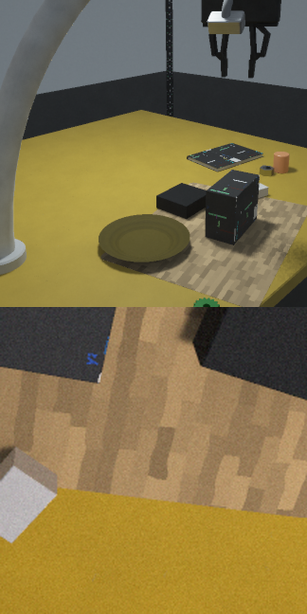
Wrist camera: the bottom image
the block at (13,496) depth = 419 mm
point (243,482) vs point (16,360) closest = Point (16,360)
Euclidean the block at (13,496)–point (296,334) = 157 mm
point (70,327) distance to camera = 297 mm
